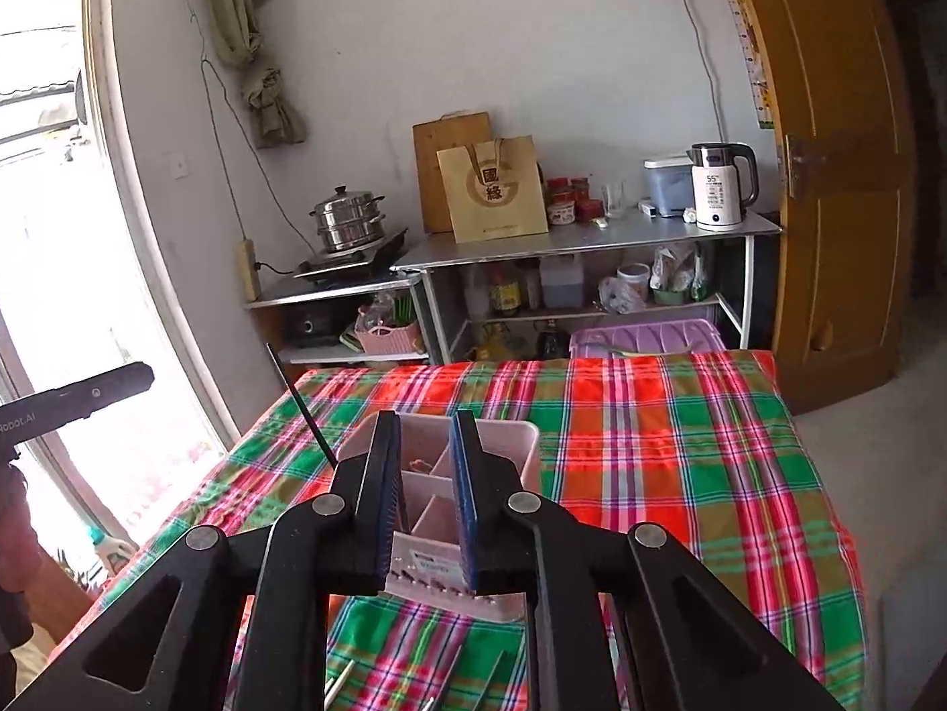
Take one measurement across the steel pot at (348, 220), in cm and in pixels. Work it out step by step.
Actual size ≈ 23.7 cm
Opposite edges: (317, 228), (377, 205)
Size in pixels = sqrt((377 - 317)^2 + (228 - 205)^2) = 64 px
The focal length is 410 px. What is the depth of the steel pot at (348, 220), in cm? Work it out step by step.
Depth = focal length * actual size / size in pixels = 410 * 23.7 / 64 = 151.8 cm
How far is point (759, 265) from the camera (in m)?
0.925
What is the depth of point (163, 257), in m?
1.196
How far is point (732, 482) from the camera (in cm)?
30.1
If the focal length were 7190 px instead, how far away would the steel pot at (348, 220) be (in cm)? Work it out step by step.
Depth = focal length * actual size / size in pixels = 7190 * 23.7 / 64 = 2662.5 cm
